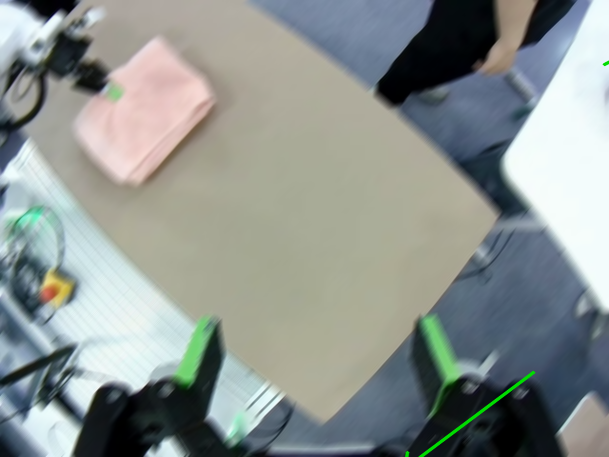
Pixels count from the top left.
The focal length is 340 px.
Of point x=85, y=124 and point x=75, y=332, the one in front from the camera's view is point x=85, y=124.
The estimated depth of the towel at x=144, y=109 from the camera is 57.3 centimetres.
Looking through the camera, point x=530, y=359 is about 160.8 centimetres away.
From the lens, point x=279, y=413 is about 155.4 centimetres away.
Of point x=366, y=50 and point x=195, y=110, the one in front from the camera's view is point x=195, y=110.
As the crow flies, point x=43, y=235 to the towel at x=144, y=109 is 54.3 centimetres.
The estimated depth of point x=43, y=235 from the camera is 77.7 centimetres.
